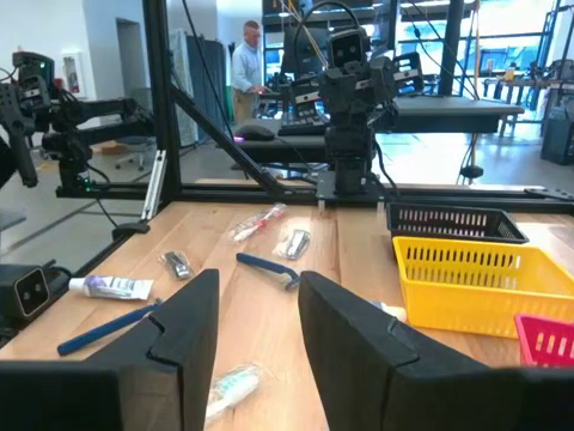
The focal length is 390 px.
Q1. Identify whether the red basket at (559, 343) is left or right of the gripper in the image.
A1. right

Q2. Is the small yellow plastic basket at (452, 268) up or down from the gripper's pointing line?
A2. down

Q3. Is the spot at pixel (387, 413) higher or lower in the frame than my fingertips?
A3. lower

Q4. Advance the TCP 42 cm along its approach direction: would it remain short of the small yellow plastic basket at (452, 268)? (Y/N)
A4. N

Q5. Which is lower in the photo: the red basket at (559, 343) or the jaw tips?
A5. the red basket at (559, 343)

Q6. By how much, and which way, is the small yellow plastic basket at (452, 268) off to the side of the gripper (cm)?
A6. 24.4 right

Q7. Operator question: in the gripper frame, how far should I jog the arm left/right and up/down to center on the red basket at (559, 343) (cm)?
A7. 24.4 right / 13.9 down

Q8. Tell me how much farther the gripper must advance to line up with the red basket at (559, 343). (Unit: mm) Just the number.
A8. 151

